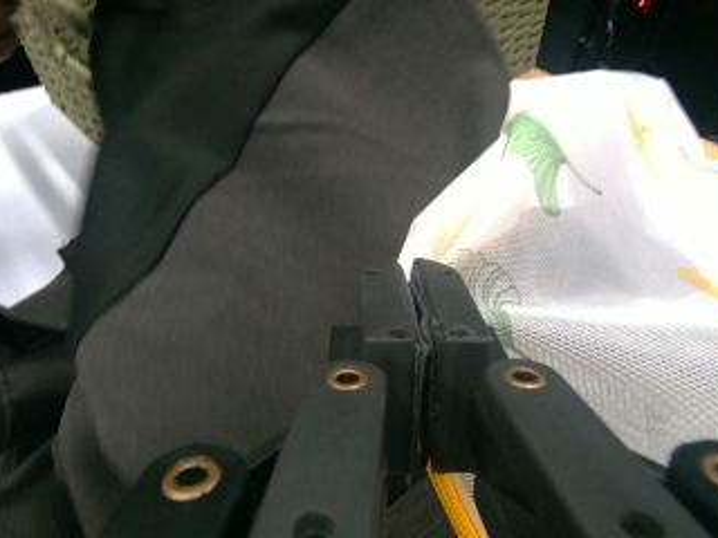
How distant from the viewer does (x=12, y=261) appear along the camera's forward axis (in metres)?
0.303

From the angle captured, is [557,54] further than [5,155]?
Yes

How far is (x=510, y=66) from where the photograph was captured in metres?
0.433

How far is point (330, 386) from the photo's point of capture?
68 millimetres

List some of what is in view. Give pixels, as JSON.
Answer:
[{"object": "dark cloth", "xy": [259, 258]}]

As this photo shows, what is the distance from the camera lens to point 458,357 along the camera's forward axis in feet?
0.256

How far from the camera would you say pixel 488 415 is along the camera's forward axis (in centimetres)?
6.9

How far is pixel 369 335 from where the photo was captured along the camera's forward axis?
0.079 m

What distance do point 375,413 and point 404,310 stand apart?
27mm

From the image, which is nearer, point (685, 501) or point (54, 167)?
point (685, 501)

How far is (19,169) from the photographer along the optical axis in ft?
1.207

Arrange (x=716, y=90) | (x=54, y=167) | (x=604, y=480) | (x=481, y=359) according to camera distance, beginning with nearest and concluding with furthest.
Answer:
(x=604, y=480) < (x=481, y=359) < (x=54, y=167) < (x=716, y=90)

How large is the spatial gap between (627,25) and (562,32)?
27.4 cm

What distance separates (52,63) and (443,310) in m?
0.404

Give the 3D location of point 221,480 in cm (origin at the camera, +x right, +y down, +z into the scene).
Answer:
(-1.5, 2.4, 5.5)

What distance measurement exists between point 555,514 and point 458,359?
0.029 meters

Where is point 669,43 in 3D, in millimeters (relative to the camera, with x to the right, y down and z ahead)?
(925, -672, 1433)

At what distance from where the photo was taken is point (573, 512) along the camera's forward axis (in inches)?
1.90
